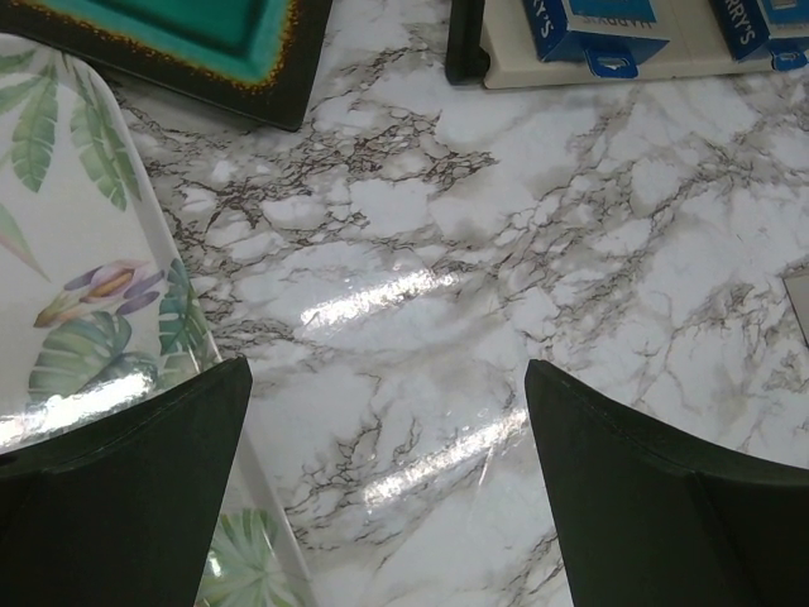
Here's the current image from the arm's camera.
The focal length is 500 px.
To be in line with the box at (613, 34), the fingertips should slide 16.0 centimeters to the right.
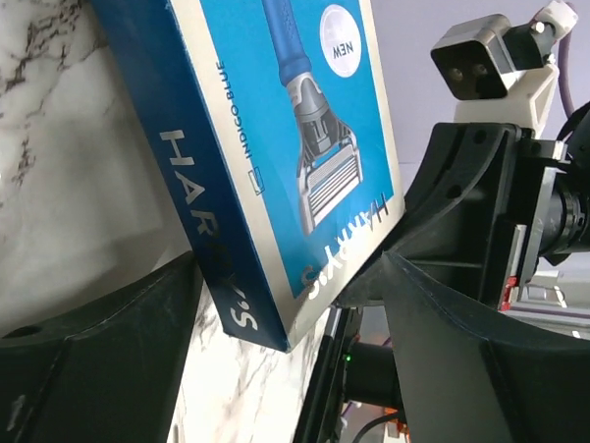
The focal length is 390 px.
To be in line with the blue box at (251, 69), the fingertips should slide 1.0 centimeters to the left.
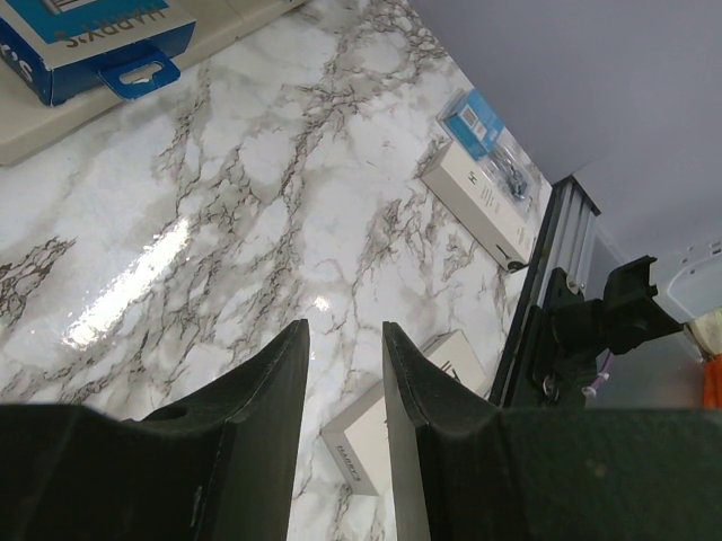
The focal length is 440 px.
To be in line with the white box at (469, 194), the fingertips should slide 12.7 centimeters to the right.
